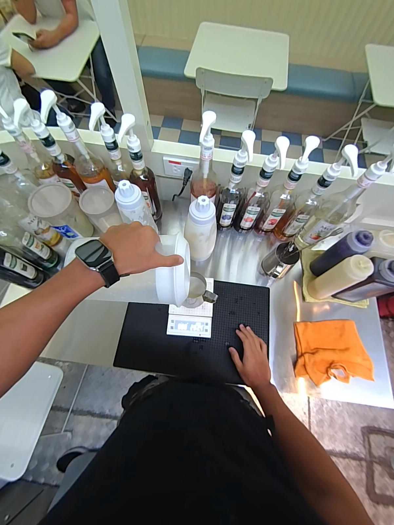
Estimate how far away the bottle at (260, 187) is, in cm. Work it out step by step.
Edges: (287, 137), (239, 232)
Actual size ≈ 31.5 cm
Size in the image = √((287 - 239)² + (232 - 137)²) = 106 px
Focal length ≈ 220 px
Depth = focal length × actual size / size in the image = 220 × 31.5 / 106 = 65.4 cm
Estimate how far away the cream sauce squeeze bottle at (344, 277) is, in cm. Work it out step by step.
Edges: (307, 292), (371, 261)
Actual size ≈ 20.7 cm
Size in the image = √((371 - 307)² + (292 - 261)²) = 71 px
Depth = focal length × actual size / size in the image = 220 × 20.7 / 71 = 64.1 cm
